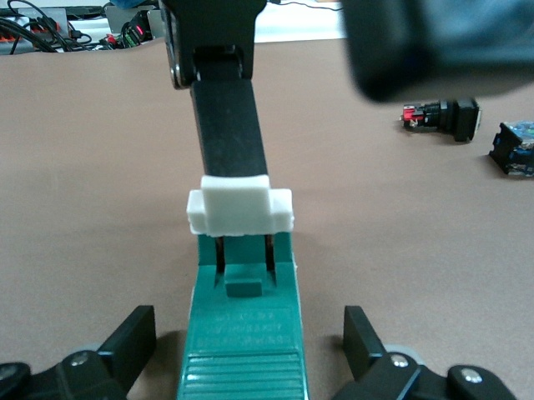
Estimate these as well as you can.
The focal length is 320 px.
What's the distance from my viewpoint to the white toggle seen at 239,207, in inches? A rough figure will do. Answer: It's about 5 in away.
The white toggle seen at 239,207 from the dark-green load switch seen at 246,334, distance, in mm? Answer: About 46 mm apart.
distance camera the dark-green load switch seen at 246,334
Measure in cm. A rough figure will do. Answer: Estimated at 12 cm.
